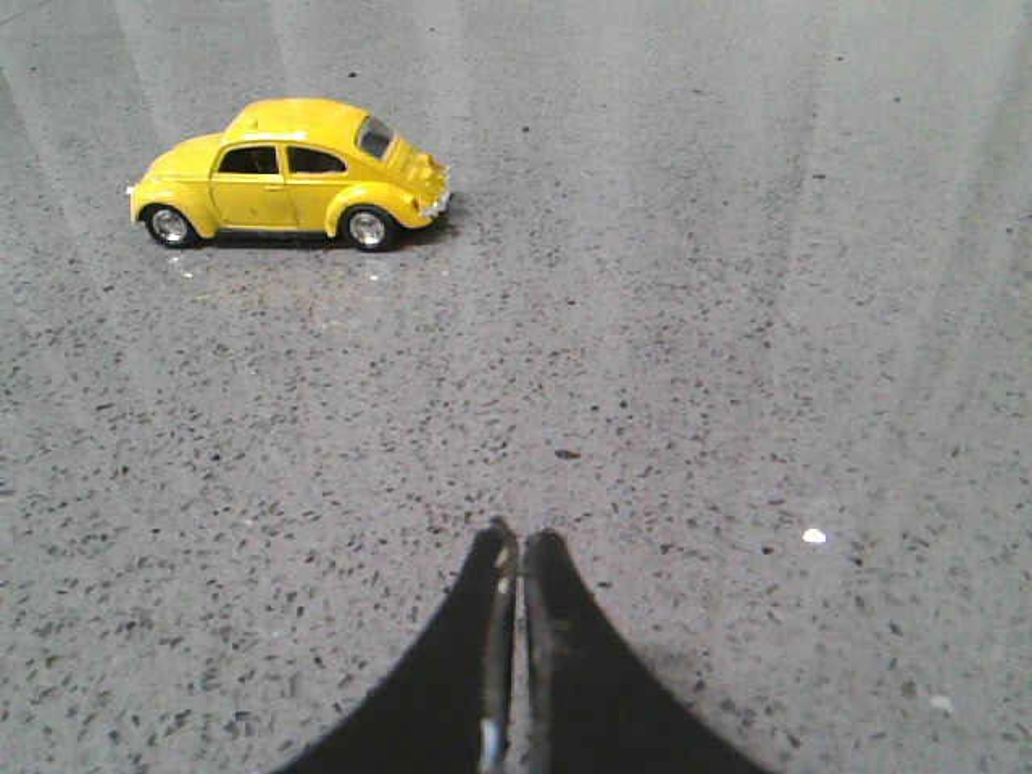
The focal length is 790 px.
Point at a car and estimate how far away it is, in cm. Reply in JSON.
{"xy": [299, 165], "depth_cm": 25.6}
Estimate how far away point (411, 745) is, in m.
0.06
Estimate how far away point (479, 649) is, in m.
0.08
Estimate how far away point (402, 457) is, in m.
0.19
